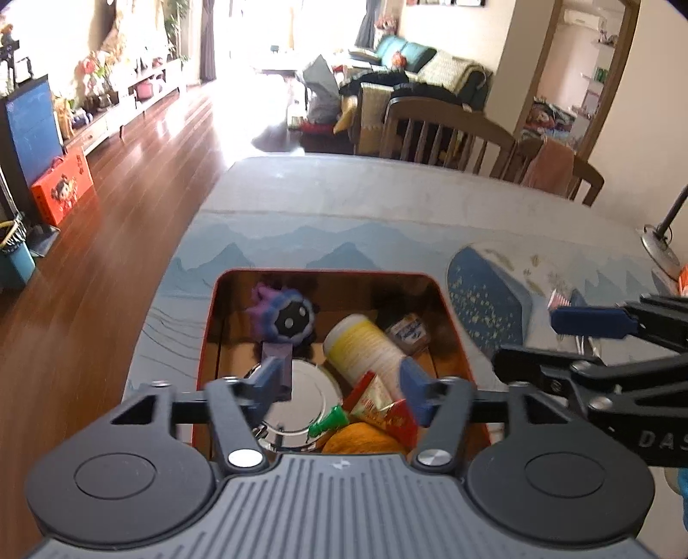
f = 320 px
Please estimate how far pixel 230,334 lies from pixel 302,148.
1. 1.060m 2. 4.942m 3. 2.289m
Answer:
3
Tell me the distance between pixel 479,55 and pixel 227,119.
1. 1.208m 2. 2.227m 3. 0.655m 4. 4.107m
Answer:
2
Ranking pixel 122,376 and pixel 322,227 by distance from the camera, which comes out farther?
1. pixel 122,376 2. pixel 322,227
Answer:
1
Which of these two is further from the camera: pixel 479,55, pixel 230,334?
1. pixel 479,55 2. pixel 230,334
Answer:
1
